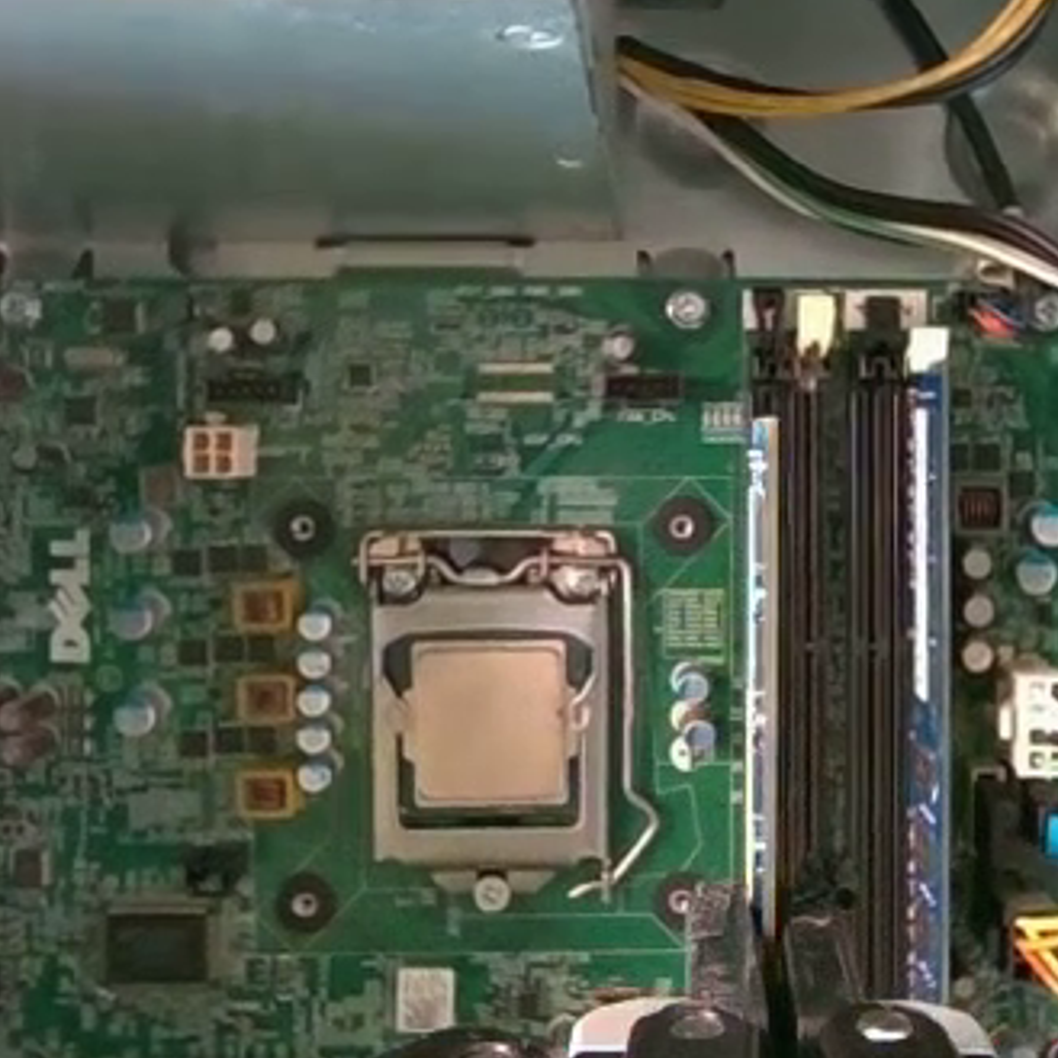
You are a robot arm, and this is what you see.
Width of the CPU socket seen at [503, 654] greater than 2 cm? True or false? true
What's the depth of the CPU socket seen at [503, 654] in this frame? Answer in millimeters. The distance from the camera to the CPU socket seen at [503, 654] is 250 mm.
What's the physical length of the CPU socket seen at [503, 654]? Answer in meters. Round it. Lengthwise, the CPU socket seen at [503, 654] comes in at around 0.07 m.
